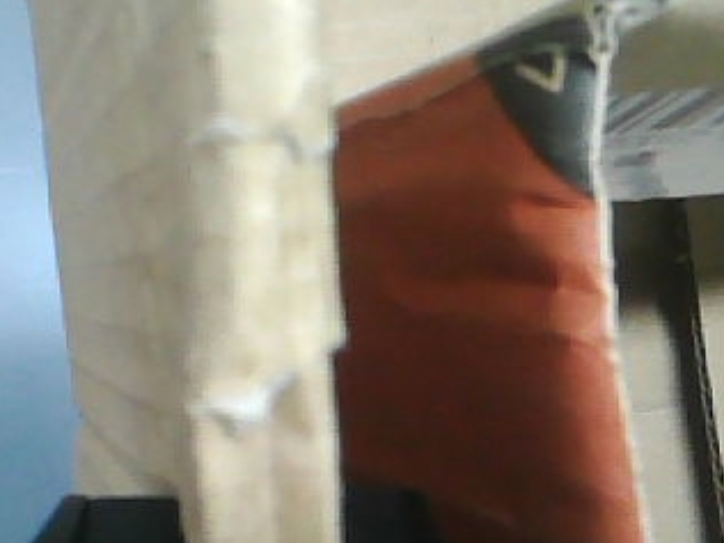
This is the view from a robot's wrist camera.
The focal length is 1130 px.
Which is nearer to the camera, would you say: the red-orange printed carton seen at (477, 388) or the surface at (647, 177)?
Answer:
the red-orange printed carton seen at (477, 388)
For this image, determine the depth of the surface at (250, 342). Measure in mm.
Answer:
93 millimetres
